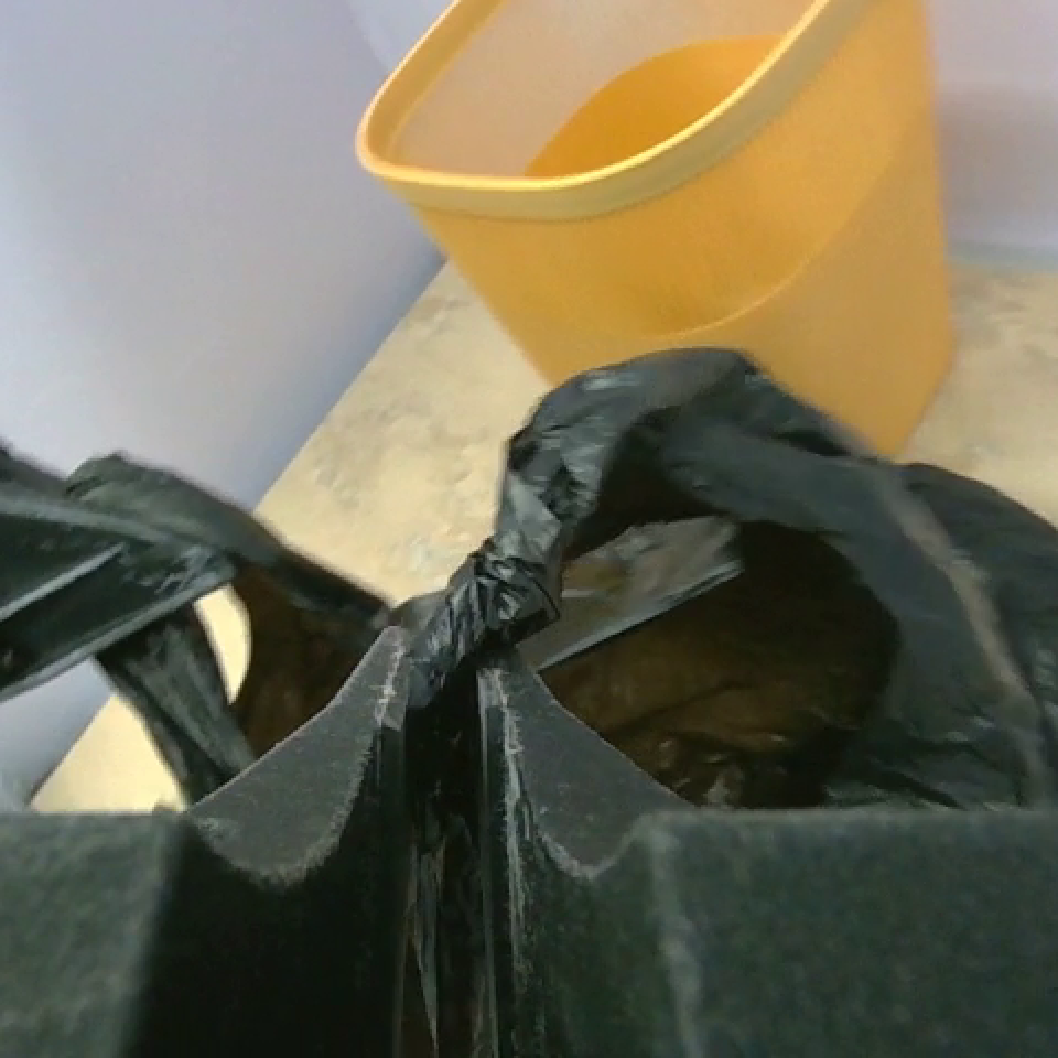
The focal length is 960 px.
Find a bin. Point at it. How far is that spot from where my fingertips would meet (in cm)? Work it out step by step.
Where the fingertips would meet: pixel (441, 712), depth ≈ 14.8 cm
Bin: pixel (653, 159), depth ≈ 37.2 cm
Ahead = object depth - fingertip depth = 37.2 - 14.8 = 22.4 cm
Right of the fingertips ≈ 8.0 cm
Down from the fingertips ≈ -17.6 cm
Distance = sqrt(ahead^2 + right^2 + down^2) = sqrt(22.4^2 + 8.0^2 + (-17.6)^2) = 29.6 cm
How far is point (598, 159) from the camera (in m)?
0.621
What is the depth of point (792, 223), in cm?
41.8
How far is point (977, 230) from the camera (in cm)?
65.3
